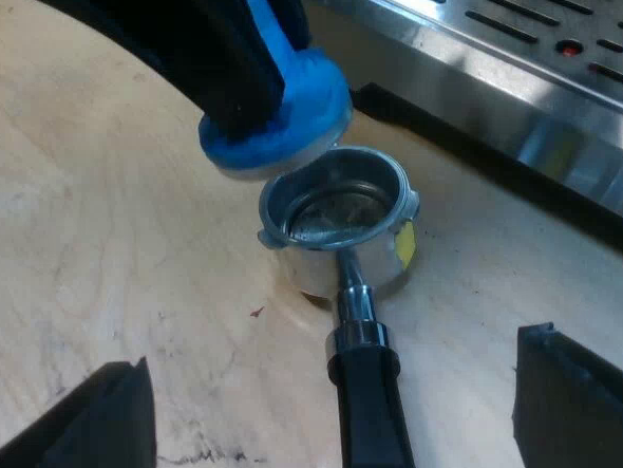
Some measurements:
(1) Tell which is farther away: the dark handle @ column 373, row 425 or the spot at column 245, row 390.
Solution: The spot at column 245, row 390
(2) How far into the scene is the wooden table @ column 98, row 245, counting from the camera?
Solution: Roughly 30.4 cm
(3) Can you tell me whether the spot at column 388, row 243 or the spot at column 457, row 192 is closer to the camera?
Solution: The spot at column 388, row 243
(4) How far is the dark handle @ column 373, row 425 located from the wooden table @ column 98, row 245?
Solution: Roughly 16.5 cm
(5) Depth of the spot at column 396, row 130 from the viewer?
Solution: Roughly 33.1 cm
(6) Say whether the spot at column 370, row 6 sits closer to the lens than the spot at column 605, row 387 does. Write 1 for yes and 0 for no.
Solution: 0
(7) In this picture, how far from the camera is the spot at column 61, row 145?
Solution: Roughly 35.5 cm
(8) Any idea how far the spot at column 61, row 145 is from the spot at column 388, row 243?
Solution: Roughly 20.7 cm
